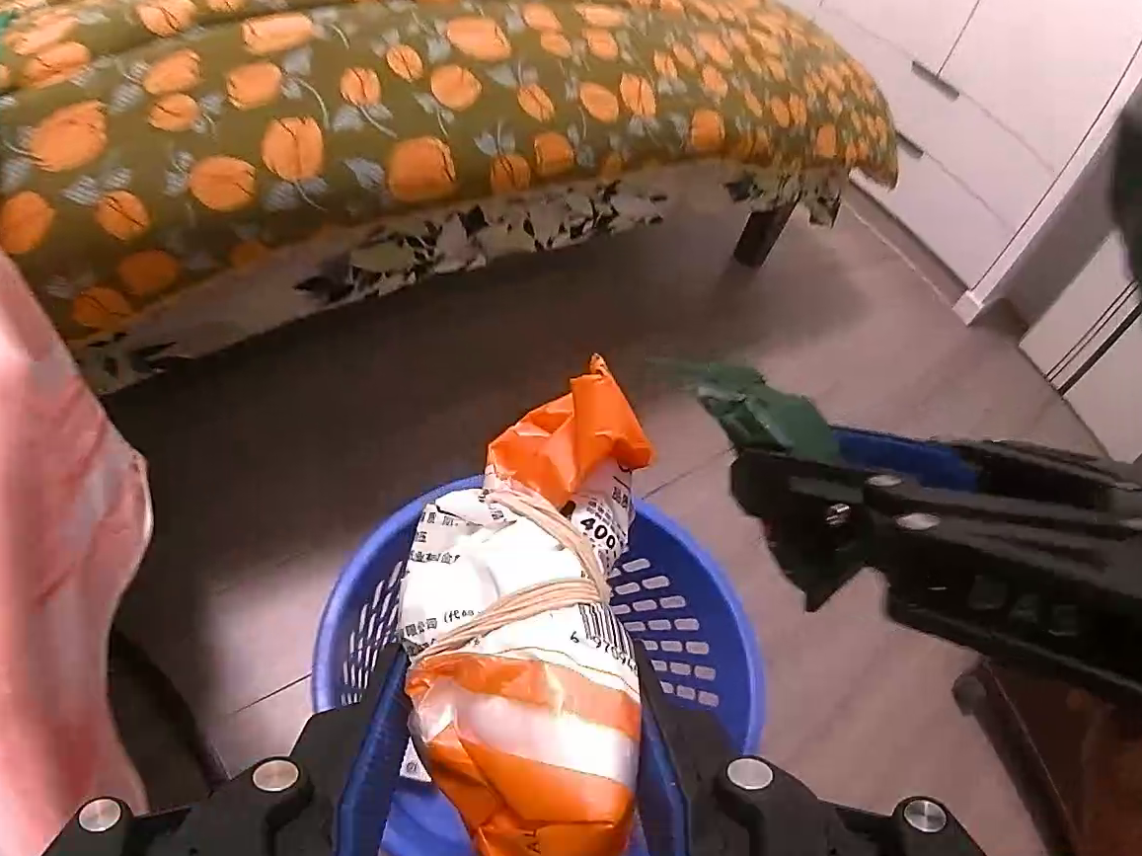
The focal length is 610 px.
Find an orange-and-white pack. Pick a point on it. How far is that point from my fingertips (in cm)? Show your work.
Where the fingertips would meet: pixel (514, 671), depth ≈ 13.1 cm
Orange-and-white pack: pixel (525, 673), depth ≈ 9.2 cm
Forward = object depth - fingertip depth = 9.2 - 13.1 = -3.9 cm
Right of the fingertips ≈ 0.2 cm
Down from the fingertips ≈ -1.0 cm
Distance = √(forward² + right² + down²) = √((-3.9)² + 0.2² + (-1.0)²) = 4.0 cm
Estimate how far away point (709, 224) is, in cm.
106.1
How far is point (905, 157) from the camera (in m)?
1.133
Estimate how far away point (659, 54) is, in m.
0.430
